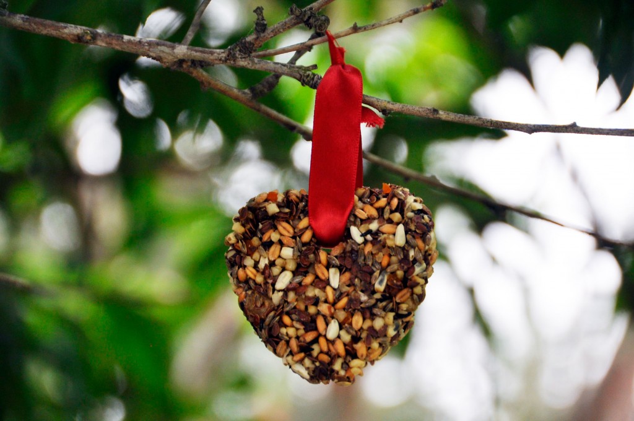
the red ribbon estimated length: 8.0 cm.
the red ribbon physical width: 1.7 cm.
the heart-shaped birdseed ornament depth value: 30.0 cm.
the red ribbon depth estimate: 30.3 cm.
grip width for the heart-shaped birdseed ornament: 7.6 cm.
